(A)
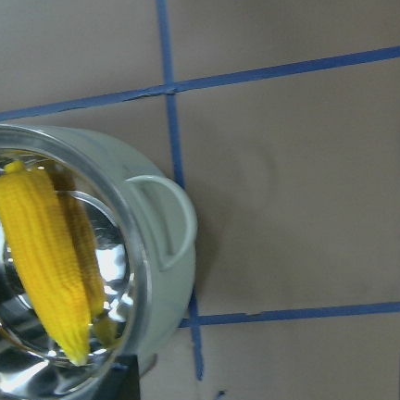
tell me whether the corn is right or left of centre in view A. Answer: left
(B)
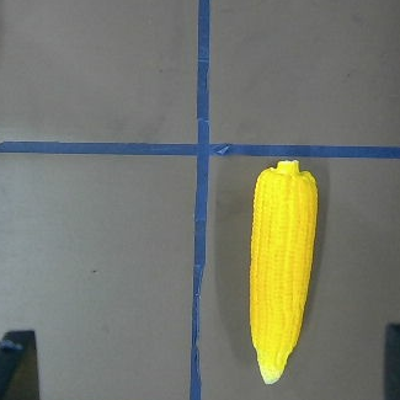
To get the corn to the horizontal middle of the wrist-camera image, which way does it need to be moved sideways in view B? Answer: left
